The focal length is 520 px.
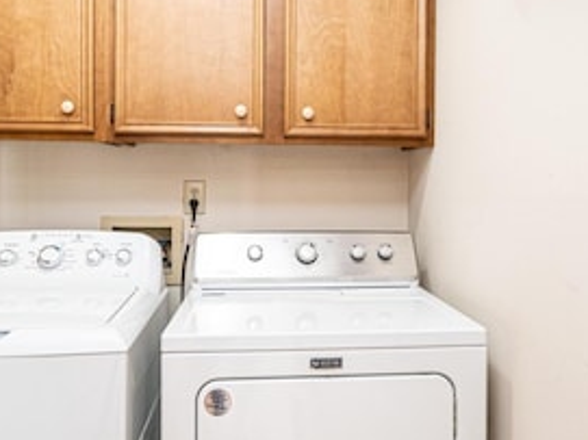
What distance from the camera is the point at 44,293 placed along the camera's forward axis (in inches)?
62.8

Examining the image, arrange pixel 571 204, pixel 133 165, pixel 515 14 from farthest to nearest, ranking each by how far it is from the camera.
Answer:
pixel 133 165
pixel 515 14
pixel 571 204

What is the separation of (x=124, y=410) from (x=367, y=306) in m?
0.71

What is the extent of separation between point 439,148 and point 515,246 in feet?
1.87

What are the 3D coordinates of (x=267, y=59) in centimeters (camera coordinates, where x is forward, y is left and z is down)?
(168, 8, -54)

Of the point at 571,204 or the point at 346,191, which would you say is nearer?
the point at 571,204

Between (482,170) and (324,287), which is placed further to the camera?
(324,287)

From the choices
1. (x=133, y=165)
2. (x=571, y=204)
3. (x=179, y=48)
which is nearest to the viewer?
(x=571, y=204)

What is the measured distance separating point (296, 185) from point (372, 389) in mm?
972

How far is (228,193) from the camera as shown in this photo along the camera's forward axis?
6.60 ft

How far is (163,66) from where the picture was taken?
166 cm

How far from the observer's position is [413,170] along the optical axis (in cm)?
200

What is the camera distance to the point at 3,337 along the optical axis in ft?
3.82

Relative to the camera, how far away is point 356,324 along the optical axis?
132 cm

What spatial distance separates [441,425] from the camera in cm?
124

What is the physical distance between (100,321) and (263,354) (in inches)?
15.2

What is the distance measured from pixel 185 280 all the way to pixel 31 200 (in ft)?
2.14

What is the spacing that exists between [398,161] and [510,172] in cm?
83

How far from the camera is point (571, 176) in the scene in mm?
997

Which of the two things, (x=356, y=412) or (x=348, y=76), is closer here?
(x=356, y=412)

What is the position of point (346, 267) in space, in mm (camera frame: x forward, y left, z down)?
(1792, -183, 156)

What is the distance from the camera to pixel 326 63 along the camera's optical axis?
5.56 feet

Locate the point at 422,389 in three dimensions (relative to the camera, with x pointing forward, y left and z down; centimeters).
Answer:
(124, -30, 39)
